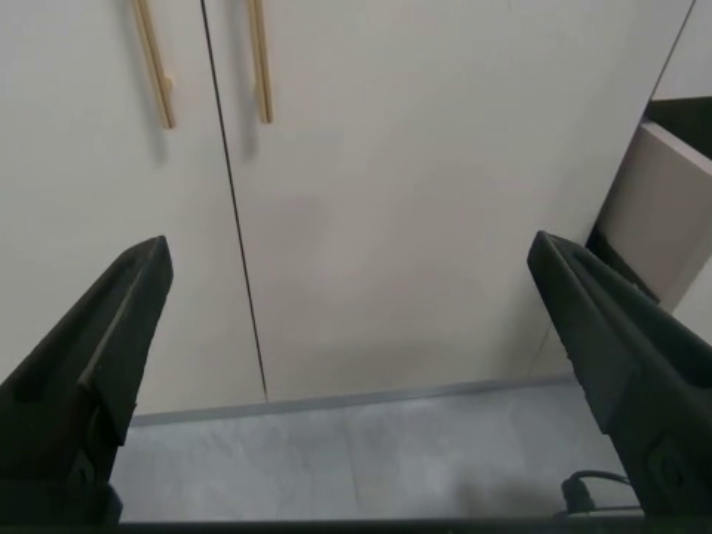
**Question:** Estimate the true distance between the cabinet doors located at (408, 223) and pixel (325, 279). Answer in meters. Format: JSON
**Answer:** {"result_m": 0.110}

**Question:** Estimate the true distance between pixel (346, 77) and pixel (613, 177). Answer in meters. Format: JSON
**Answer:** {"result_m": 0.303}

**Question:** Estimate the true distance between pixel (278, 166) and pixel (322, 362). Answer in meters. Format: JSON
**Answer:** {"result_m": 0.303}

